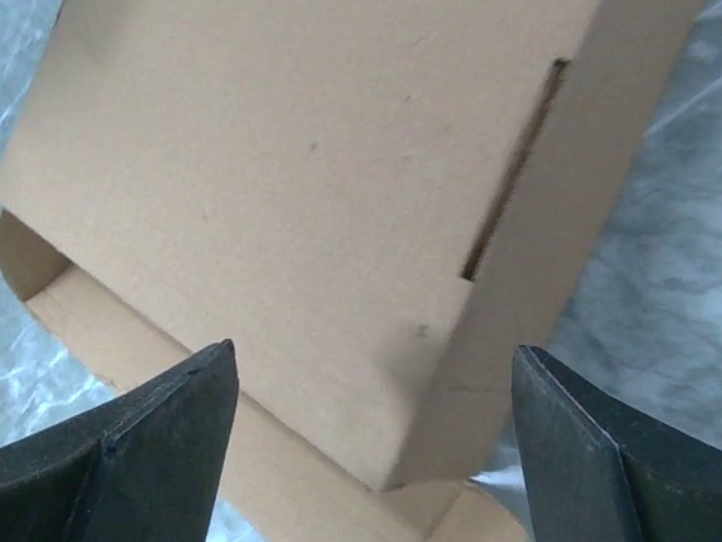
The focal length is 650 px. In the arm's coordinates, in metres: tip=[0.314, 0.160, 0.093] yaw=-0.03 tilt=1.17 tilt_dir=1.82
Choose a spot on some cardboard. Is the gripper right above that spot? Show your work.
Cardboard: at (315, 144)
Going straight down, the gripper lands at: (424, 367)
Error right in the image ~ -0.037 m
Error up in the image ~ 0.070 m
Image right, in the arm's axes = (cos(yaw), sin(yaw)) = (cos(-0.03), sin(-0.03)) = (1.000, -0.030)
Image up, in the arm's axes = (-sin(yaw), cos(yaw)) = (0.030, 1.000)
Move = error right * image right + error up * image up = -0.037 * (1.000, -0.030) + 0.070 * (0.030, 1.000) = (-0.035, 0.071) m
Target = tip + move = (0.314, 0.160) + (-0.035, 0.071) = (0.279, 0.231) m
Distance to move = sqrt((-0.035)**2 + 0.071**2) = 0.079 m
Lined up (within 0.02 m)? 0.079 >= 0.02, so no
